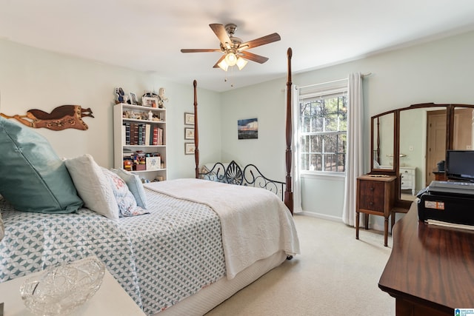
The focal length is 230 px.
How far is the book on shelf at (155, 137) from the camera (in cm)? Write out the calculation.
Edge pixels: (155, 127), (155, 145)
Physical span ≈ 29.7 cm
Apparent span = 145 - 127 = 18 px
Distance from the camera = focal length * physical span / apparent span = 230 * 29.7 / 18 = 379.5 cm
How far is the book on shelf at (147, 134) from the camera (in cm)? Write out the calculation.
Edge pixels: (147, 123), (146, 145)
Physical span ≈ 35.6 cm
Apparent span = sqrt((147 - 146)^2 + (145 - 123)^2) = 22 px
Distance from the camera = focal length * physical span / apparent span = 230 * 35.6 / 22 = 372.2 cm
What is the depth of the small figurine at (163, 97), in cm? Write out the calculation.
Edge pixels: (161, 87), (164, 108)
Physical span ≈ 37.0 cm
Apparent span = sqrt((164 - 161)^2 + (108 - 87)^2) = 21 px
Distance from the camera = focal length * physical span / apparent span = 230 * 37.0 / 21 = 405.2 cm
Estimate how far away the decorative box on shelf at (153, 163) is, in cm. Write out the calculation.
Edge pixels: (145, 163), (161, 163)
Physical span ≈ 25.6 cm
Apparent span = 161 - 145 = 16 px
Distance from the camera = focal length * physical span / apparent span = 230 * 25.6 / 16 = 368.0 cm
